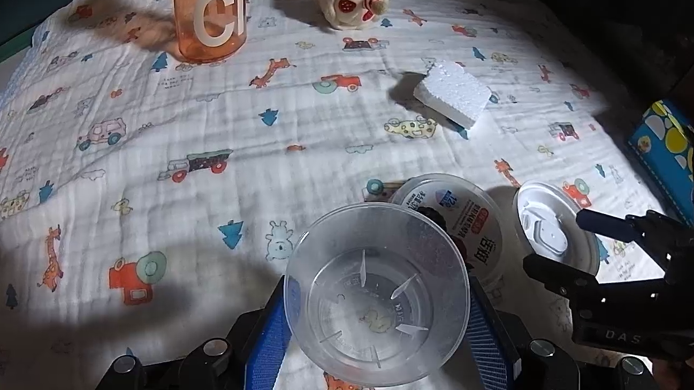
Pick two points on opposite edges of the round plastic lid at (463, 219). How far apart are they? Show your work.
True span: about 7.8 cm
Edge pixels: (416, 176), (501, 255)
Span in pixels = sqrt((501 - 416)^2 + (255 - 176)^2) = 116 px
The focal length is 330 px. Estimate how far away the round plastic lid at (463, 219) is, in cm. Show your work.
Distance from the camera = focal length * true span / span in pixels = 330 * 7.8 / 116 = 22.2 cm
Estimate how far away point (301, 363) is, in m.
0.157
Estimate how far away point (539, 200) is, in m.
0.250
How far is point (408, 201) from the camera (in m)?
0.211
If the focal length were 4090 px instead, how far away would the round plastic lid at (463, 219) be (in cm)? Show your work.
Distance from the camera = focal length * true span / span in pixels = 4090 * 7.8 / 116 = 275.0 cm
